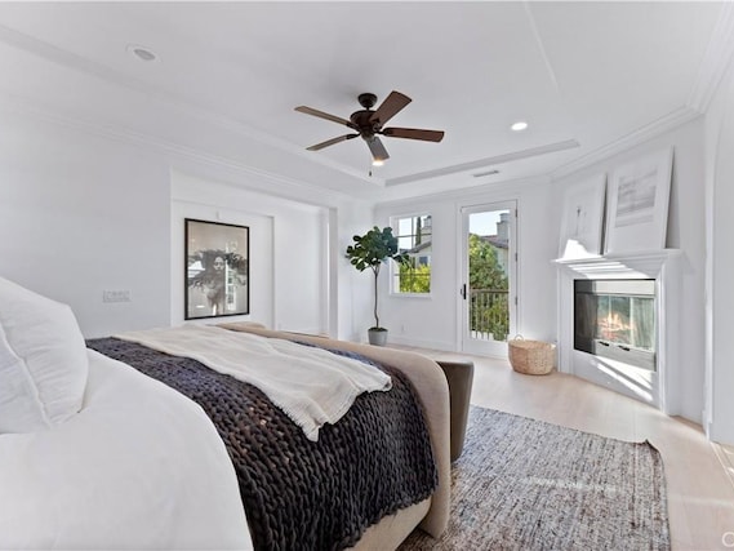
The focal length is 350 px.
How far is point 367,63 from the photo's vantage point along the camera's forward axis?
2202 millimetres

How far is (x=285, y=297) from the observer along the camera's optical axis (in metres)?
5.95

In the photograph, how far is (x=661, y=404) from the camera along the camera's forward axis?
9.21 ft

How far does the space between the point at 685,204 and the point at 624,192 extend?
1.78ft

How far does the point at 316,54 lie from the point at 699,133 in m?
2.90

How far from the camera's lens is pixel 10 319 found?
0.79 metres

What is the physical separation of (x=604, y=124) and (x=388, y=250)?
303 centimetres

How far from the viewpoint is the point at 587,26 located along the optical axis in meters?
1.82

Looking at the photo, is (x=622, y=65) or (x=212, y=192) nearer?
(x=622, y=65)

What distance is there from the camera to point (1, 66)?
2288mm

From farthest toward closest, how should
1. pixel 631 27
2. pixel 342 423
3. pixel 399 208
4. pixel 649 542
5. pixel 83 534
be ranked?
pixel 399 208, pixel 631 27, pixel 649 542, pixel 342 423, pixel 83 534

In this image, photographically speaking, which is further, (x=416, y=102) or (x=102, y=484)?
(x=416, y=102)

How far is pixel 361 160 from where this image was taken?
159 inches

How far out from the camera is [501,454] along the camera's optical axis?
2160 mm

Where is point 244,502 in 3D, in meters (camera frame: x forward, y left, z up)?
(0.81, 0.28, -0.51)

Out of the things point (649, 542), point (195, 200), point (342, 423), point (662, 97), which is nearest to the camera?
point (342, 423)

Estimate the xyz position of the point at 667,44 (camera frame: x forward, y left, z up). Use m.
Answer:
(1.92, -1.69, 1.30)

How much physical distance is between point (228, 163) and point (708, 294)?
437 cm

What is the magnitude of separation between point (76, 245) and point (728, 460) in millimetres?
4807

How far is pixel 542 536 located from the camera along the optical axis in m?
1.48

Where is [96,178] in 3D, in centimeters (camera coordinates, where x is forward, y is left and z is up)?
(305, 227, 81)

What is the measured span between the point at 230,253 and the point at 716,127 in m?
5.35

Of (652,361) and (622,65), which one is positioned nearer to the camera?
(622,65)
